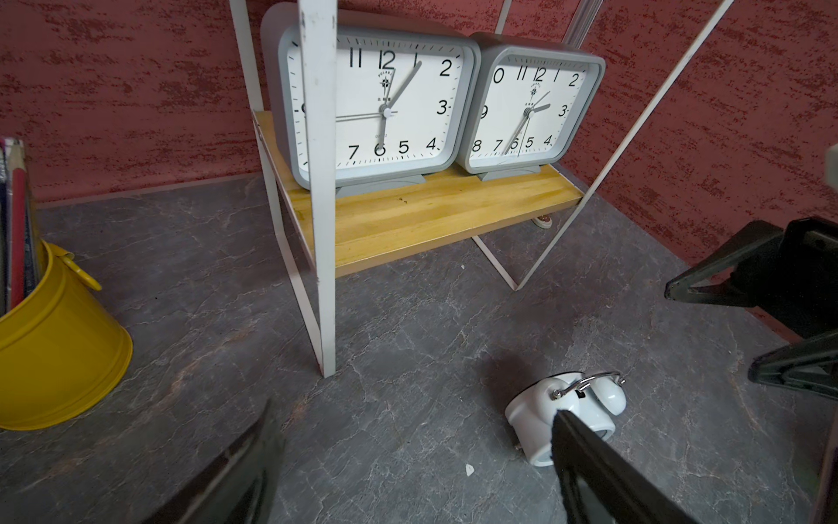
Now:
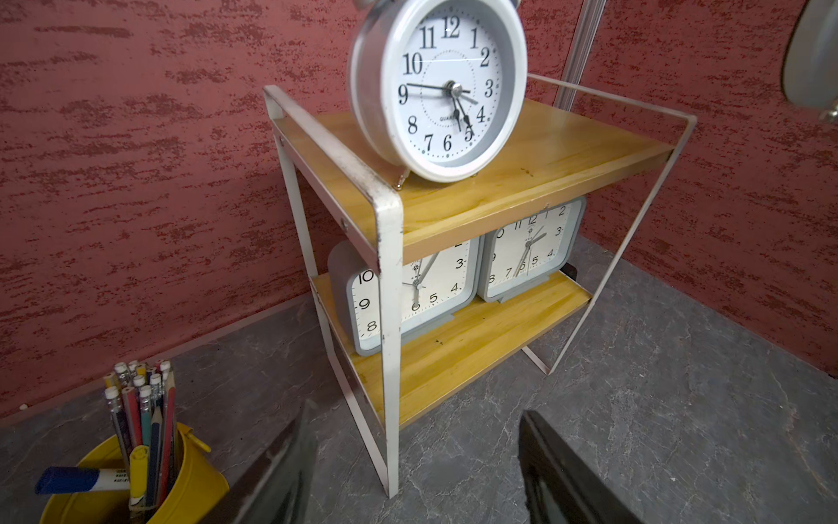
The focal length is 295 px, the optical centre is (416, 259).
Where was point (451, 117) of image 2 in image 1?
out of view
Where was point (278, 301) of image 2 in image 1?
[225, 174]
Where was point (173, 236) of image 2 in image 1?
[70, 30]
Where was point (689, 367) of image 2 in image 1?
[654, 307]
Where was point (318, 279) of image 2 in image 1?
[263, 115]
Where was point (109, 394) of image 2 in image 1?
out of view
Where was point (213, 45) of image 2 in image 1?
out of view
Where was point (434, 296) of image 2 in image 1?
[404, 145]
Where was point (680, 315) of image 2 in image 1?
[654, 261]
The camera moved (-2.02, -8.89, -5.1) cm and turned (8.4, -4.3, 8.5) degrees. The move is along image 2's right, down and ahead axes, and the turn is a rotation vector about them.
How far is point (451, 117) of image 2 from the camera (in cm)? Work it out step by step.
In image 1: out of view, so can't triangulate
Depth by eye ≈ 15.3 cm
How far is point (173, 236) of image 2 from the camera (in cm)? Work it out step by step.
In image 1: (70, 30)
Lens distortion: small, but non-square pixels can throw off triangulation
Depth by eye ≈ 40.3 cm
